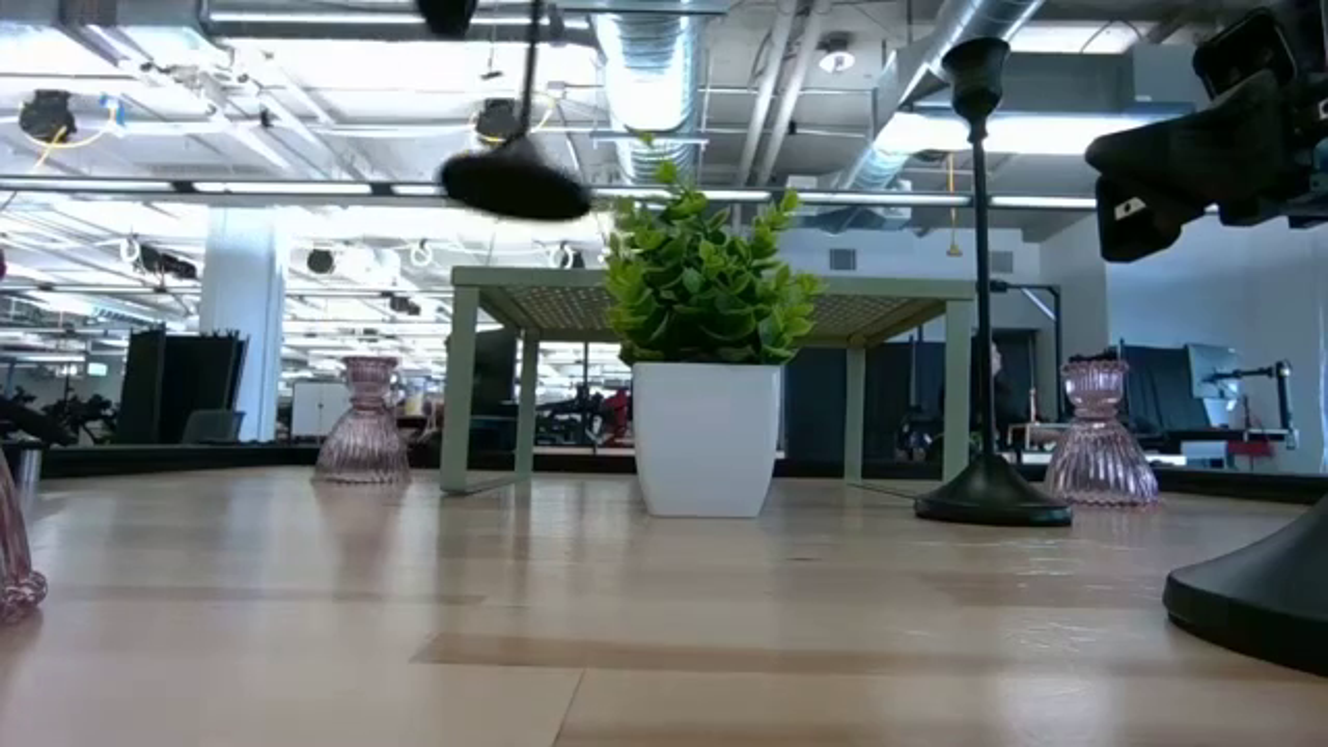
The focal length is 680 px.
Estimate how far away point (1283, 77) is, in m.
0.352
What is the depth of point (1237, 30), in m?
0.365
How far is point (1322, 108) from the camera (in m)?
0.313
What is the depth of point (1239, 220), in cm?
37.2
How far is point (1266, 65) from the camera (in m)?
0.358
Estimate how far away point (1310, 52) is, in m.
0.343
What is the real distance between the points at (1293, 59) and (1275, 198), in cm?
6.9
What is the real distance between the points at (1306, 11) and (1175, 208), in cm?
10.6
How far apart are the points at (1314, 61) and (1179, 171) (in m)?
0.090
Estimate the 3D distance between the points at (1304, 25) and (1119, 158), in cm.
11.1
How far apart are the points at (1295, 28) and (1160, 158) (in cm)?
9.8
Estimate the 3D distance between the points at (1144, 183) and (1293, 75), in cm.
8.8
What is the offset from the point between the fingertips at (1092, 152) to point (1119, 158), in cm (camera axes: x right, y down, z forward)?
1.0, 0.5, -0.7
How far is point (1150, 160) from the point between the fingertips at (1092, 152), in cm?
2.6
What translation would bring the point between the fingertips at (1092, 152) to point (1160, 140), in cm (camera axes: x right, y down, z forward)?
2.9, -0.3, -1.0
